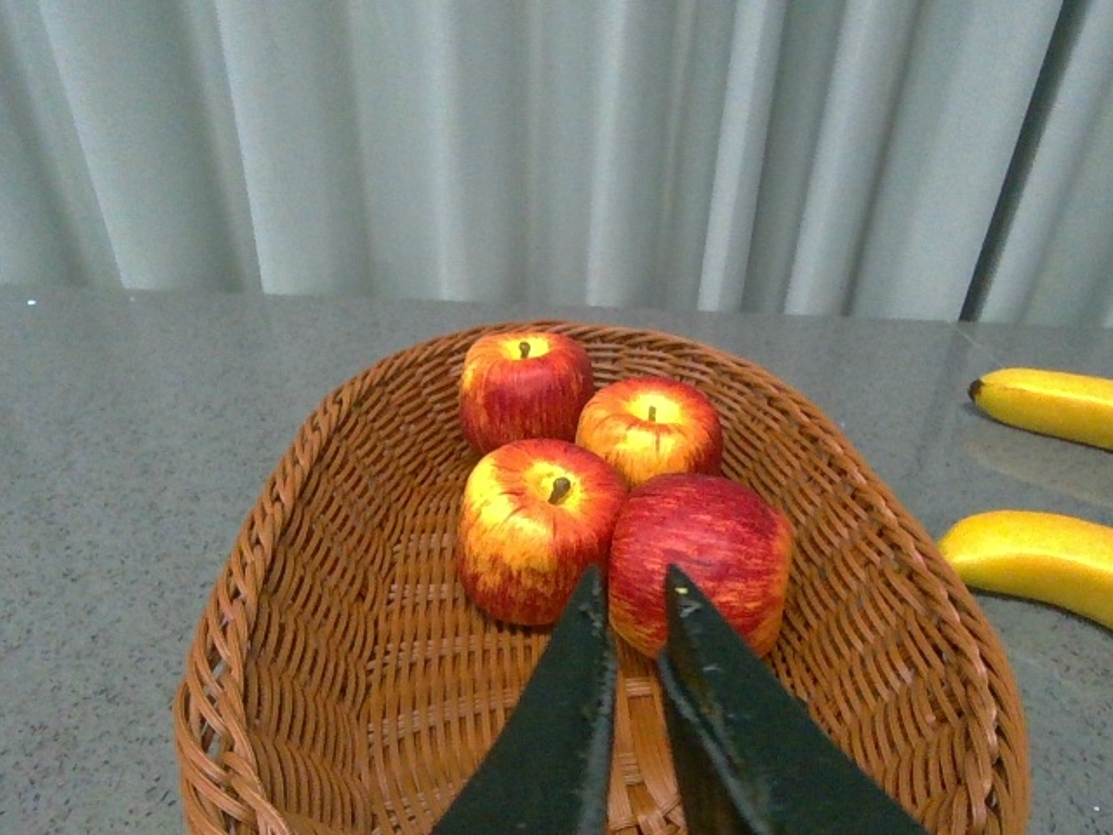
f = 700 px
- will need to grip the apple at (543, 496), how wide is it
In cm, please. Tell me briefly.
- It's about 5.6 cm across.
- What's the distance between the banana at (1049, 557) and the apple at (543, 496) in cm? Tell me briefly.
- Just about 22.4 cm.
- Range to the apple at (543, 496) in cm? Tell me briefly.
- I'd say 26.8 cm.
